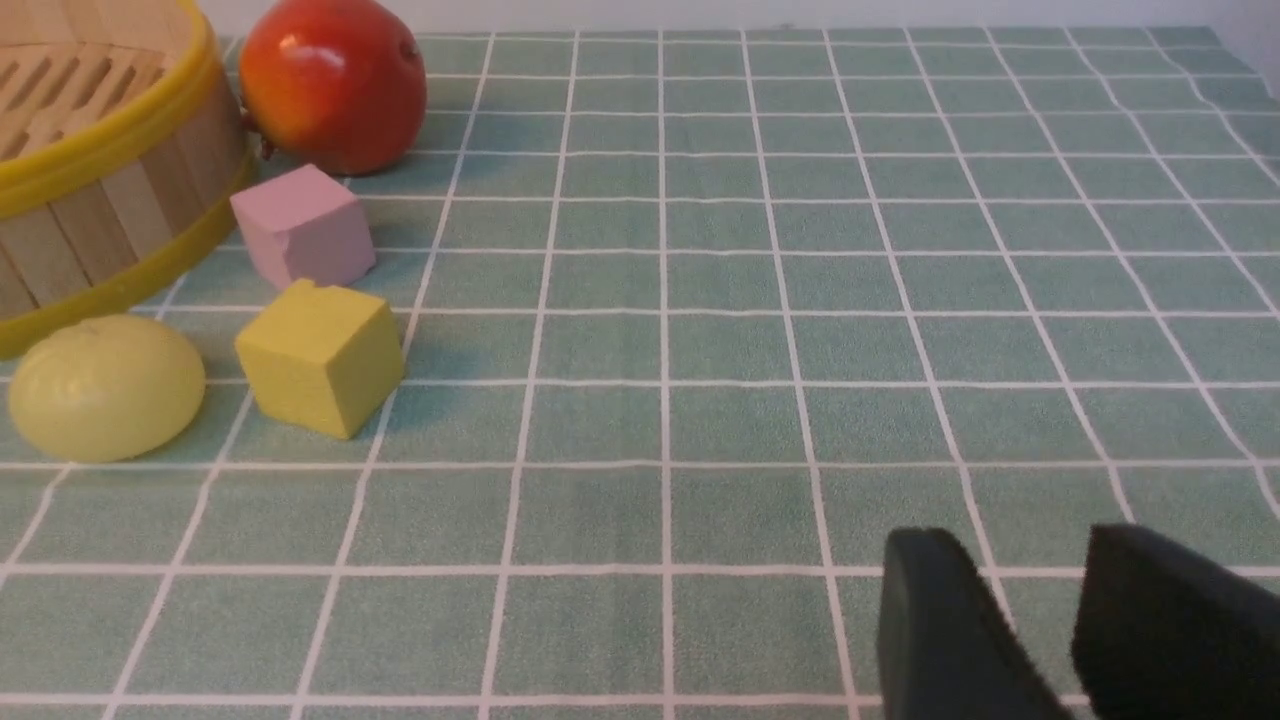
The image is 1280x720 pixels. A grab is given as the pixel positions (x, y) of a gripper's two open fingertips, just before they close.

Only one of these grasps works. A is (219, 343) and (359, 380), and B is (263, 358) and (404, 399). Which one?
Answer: B

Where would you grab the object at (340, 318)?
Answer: [[216, 382], [407, 427]]

